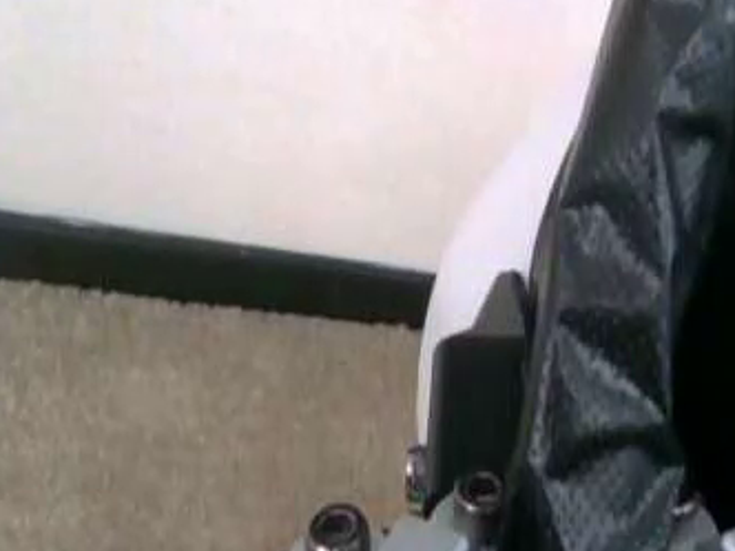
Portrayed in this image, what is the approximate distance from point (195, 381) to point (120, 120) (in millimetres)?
161

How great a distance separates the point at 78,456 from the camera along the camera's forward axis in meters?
0.53

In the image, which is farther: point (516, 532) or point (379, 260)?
point (379, 260)

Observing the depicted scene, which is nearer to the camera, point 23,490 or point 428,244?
point 23,490

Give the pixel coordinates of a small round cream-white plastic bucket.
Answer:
(483, 233)

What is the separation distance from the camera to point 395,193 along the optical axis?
593mm

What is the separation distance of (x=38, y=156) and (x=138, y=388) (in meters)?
0.14

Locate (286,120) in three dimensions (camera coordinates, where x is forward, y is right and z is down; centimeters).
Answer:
(53.8, -5.6, -8.4)

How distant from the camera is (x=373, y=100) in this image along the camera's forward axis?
0.54 m

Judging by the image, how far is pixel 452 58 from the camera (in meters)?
0.52

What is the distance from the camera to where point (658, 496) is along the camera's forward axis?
3.17 inches

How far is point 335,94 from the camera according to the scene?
531 mm

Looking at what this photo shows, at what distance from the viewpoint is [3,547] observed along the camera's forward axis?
48.7 centimetres

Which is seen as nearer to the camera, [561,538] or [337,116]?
[561,538]

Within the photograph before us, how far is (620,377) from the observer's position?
0.08 meters

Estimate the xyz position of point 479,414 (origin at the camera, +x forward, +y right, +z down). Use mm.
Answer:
(111, 18, 16)

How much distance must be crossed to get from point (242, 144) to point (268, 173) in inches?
1.14

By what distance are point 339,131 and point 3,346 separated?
0.27 meters
